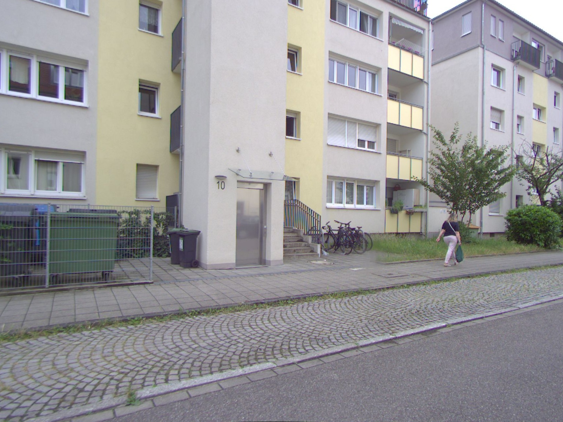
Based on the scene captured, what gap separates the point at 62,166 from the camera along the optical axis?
10868 millimetres

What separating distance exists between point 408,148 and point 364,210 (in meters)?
5.59

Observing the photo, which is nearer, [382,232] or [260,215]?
[260,215]

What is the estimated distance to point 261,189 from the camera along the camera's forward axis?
32.7 feet

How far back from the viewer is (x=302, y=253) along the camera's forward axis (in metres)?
11.1

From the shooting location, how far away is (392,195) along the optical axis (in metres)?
20.5

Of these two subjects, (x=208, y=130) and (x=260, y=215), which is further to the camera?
(x=260, y=215)

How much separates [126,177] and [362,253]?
27.5ft

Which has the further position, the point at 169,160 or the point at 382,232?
the point at 382,232

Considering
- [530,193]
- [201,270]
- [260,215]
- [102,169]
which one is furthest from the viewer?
[530,193]

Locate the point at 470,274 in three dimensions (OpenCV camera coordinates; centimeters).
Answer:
(513, 165, 947)

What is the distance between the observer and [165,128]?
1210 cm

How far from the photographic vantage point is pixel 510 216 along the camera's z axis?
17.2 meters

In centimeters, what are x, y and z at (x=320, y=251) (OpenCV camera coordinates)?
(135, 139, 1220)

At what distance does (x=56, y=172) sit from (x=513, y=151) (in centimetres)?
2773

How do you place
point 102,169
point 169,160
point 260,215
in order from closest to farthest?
point 260,215 < point 102,169 < point 169,160

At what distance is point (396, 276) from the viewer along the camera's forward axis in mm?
8586

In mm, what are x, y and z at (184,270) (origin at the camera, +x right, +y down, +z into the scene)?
(-2314, 1369, 8265)

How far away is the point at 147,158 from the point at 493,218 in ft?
73.6

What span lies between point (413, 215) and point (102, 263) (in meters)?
16.7

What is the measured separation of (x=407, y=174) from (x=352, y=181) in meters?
3.89

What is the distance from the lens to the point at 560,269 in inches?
426

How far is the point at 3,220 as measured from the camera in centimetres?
585
